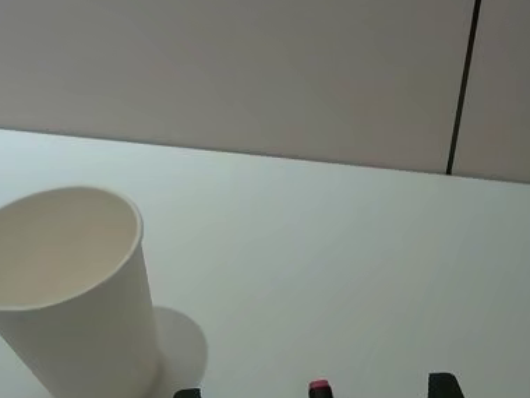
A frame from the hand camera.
Prompt: Would a ruler show the white paper cup located at x=52, y=270 as wider than 10 centimetres?
Response: no

Prompt: What size is the white paper cup located at x=52, y=270 along its longest edge? Answer in cm. Just the number.
Response: 12.2

Prompt: Could you estimate how far the white paper cup located at x=52, y=270 is from the camera? Answer in cm. Just the number.
Response: 29.9

